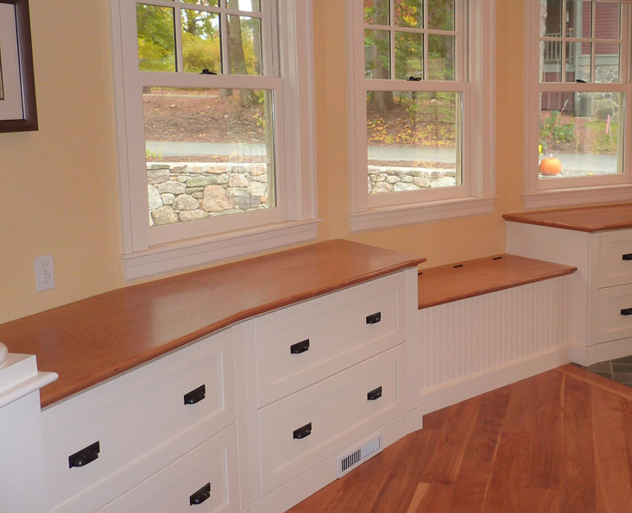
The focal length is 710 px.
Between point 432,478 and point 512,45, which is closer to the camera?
point 432,478

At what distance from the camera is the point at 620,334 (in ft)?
12.8

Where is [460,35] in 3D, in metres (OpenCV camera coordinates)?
(0.79, -1.21, 3.84)

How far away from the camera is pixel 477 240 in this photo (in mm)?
4061

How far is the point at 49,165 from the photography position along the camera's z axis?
2276 millimetres

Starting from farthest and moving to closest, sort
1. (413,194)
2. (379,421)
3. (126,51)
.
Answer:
(413,194)
(379,421)
(126,51)

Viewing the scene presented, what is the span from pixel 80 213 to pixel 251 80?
0.99 metres

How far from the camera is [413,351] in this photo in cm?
306

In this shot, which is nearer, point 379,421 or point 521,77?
point 379,421

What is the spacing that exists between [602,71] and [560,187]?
78 centimetres

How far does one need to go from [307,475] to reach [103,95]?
153 cm

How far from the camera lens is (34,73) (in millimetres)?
2206

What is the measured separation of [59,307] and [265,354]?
688mm

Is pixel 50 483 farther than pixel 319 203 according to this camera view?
No

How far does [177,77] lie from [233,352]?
3.65ft

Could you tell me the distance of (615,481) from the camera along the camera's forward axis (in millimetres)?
2660

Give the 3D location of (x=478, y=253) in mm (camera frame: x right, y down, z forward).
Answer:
(935, -15, 4083)

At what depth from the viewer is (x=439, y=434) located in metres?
3.08

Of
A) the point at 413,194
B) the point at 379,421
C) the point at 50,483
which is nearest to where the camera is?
the point at 50,483

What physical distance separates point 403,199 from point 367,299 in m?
1.13

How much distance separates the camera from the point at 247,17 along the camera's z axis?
3.01m

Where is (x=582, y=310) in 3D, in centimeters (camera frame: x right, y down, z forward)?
(142, 29, 380)

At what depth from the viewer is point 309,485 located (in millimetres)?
2635
